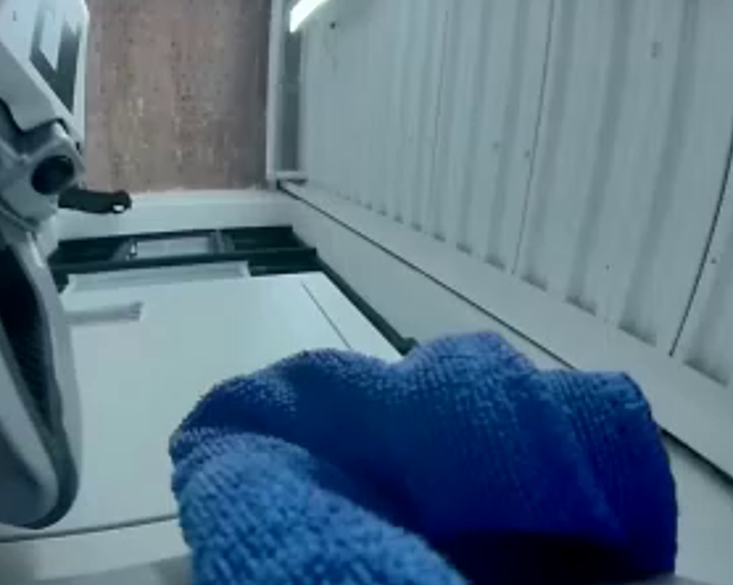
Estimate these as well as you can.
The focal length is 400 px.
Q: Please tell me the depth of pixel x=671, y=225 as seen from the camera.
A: 100.3 centimetres or so.
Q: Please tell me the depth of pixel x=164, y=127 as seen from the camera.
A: 411.5 centimetres or so.
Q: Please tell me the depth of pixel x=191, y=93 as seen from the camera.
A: 410.1 centimetres or so.
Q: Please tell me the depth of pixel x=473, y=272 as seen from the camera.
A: 181.1 centimetres or so.
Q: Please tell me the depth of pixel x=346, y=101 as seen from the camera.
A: 339.9 centimetres or so.
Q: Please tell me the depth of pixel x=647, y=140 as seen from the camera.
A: 106.1 centimetres or so.
